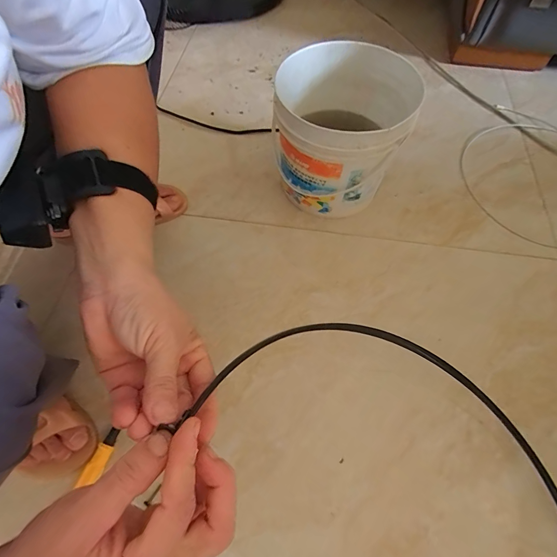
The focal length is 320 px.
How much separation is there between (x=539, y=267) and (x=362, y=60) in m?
0.44

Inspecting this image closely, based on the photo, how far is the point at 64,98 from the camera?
24.0 cm

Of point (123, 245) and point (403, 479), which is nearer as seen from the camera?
point (123, 245)

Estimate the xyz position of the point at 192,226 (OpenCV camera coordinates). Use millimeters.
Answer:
(-152, -93, 572)

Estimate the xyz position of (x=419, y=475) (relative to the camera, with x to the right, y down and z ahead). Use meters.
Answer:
(0.172, 0.240, 0.397)

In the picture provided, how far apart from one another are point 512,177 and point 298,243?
0.44 meters

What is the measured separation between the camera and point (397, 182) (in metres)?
0.62

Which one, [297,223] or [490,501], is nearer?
[490,501]

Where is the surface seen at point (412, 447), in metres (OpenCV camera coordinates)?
(0.169, 0.213, 0.411)

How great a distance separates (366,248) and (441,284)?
13.1 centimetres

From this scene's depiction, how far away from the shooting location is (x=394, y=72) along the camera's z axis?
0.51 metres

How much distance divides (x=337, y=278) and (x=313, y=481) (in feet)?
0.94

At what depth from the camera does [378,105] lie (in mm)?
545

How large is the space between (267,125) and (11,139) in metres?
0.56

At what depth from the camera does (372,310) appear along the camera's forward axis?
0.51 meters

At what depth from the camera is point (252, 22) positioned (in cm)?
90.6

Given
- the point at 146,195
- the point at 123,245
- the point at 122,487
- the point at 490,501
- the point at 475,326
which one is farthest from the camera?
the point at 475,326

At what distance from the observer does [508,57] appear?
789mm

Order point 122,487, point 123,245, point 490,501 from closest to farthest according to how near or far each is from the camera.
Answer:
point 122,487 < point 123,245 < point 490,501

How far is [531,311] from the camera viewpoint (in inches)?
19.63

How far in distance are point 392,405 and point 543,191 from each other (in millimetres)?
492

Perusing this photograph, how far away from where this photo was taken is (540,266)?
54.4 centimetres
